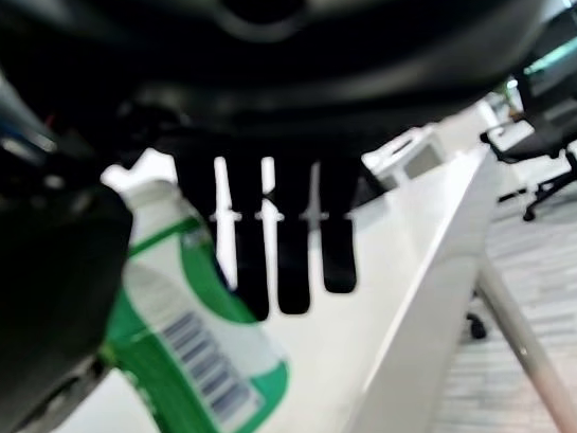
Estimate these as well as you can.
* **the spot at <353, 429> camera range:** 11.2 cm
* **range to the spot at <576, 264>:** 131.3 cm
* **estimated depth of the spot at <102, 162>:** 6.5 cm
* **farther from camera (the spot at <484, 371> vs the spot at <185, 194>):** the spot at <484, 371>
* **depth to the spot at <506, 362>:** 109.7 cm
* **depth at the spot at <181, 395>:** 8.7 cm
